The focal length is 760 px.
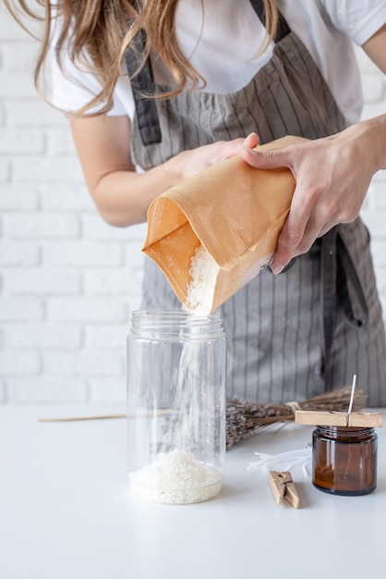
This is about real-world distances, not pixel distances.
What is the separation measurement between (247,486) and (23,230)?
1.46m

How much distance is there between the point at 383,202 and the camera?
6.70ft

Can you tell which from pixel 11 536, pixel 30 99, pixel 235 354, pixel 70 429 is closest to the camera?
pixel 11 536

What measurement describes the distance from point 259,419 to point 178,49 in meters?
0.53

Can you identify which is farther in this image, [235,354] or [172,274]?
[235,354]

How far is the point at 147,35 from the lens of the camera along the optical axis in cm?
109

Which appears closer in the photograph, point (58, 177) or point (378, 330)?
point (378, 330)

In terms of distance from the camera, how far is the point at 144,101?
1.21 m

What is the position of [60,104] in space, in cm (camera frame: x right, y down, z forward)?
(-24, -33, 136)

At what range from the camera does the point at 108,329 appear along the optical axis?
7.12ft

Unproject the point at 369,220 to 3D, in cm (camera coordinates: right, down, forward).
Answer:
(48, -18, 205)

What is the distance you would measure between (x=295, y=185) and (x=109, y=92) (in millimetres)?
389

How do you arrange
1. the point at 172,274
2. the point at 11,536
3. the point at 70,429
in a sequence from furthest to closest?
the point at 70,429 → the point at 172,274 → the point at 11,536

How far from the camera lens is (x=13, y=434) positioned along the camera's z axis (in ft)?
3.51

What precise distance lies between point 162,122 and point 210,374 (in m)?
0.54

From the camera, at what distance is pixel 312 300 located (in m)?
1.27

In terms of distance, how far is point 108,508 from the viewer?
0.78 m

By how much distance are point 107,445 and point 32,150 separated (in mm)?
1312

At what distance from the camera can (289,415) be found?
106 cm

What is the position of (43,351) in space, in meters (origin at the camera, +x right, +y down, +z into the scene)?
(-0.43, 0.18, 2.20)

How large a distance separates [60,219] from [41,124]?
268 mm

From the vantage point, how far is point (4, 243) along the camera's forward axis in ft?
7.09

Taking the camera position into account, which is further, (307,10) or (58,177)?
(58,177)
